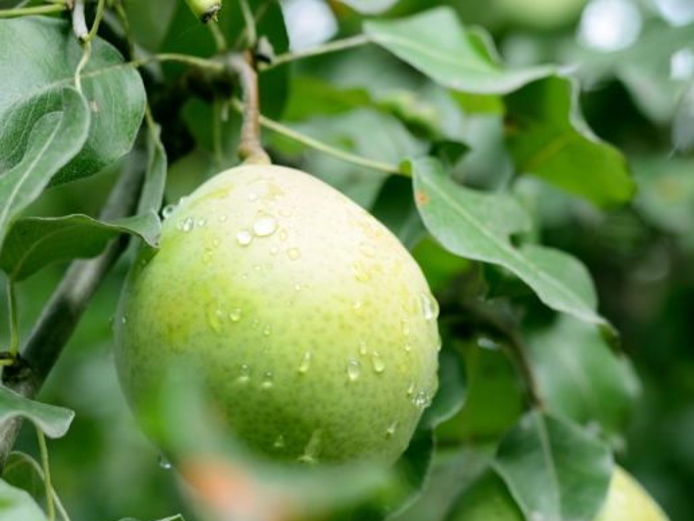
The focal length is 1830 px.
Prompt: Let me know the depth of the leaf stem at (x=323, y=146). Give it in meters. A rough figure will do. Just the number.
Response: 0.44

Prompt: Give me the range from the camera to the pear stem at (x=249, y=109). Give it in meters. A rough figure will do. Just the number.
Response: 0.42

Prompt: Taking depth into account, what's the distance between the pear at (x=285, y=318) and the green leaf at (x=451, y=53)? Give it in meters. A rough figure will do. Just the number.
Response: 0.15

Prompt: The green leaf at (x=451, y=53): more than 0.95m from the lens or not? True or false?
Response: false

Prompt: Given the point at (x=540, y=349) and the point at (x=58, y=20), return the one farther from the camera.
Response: point at (x=540, y=349)

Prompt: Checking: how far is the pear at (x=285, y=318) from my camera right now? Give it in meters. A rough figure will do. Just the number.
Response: 0.36

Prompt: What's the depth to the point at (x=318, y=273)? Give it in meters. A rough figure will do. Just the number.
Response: 0.37

